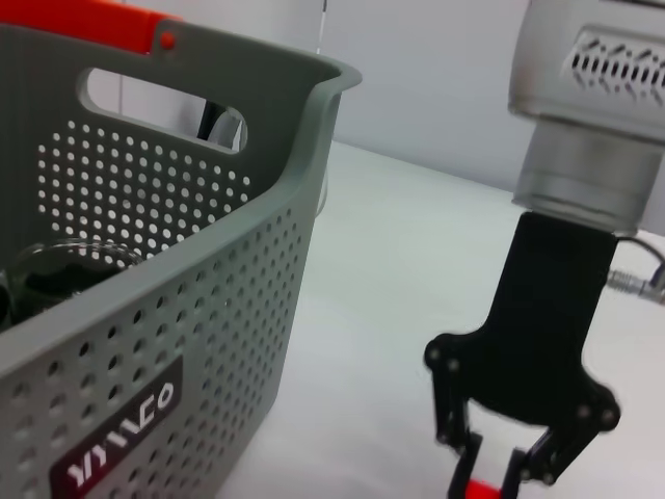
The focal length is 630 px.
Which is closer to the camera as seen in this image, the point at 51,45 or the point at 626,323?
the point at 51,45

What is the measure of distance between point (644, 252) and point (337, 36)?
1.517ft

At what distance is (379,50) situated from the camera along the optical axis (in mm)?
832

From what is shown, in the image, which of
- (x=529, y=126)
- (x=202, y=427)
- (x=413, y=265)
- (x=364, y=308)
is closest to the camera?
(x=202, y=427)

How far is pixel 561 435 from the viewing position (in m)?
0.27

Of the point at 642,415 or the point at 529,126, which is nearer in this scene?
the point at 642,415

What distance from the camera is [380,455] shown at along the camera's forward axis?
13.52 inches

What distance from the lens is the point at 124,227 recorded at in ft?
1.31

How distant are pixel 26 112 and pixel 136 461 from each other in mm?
265

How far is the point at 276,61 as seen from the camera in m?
0.33

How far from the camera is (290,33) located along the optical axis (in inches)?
31.02

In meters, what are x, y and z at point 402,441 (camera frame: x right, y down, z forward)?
(0.043, 0.105, 0.357)

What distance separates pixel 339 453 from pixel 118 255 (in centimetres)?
18.3

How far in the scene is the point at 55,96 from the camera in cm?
37.9

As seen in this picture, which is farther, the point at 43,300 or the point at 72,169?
the point at 72,169

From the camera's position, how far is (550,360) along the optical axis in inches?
10.35

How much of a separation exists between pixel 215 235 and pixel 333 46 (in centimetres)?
70.8

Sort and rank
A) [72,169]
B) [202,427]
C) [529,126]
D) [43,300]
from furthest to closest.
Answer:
[529,126], [72,169], [43,300], [202,427]

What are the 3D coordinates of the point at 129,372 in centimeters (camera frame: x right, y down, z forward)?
(-5.7, 3.4, 18.4)

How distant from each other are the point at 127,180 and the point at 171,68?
7.6 cm

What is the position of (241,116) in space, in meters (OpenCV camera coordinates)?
(-0.046, -0.076, 0.350)

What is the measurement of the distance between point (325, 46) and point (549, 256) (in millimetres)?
666

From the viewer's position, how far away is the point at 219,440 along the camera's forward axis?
10.70 inches
